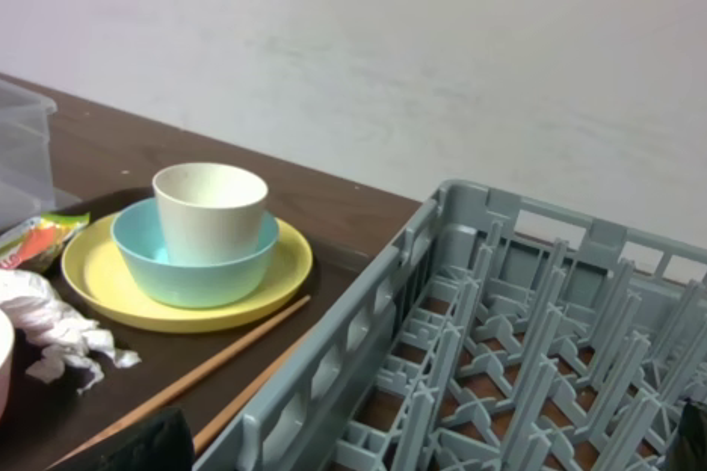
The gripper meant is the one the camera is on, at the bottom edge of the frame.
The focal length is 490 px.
how much further forward from fingertips to the chopstick located at x=231, y=363
(Unit: cm) Just the number.
20.1
how far sideways is the chopstick located at x=231, y=363 from the tool tip
(Unit: cm) Just the number. Count left as positive.
13.0
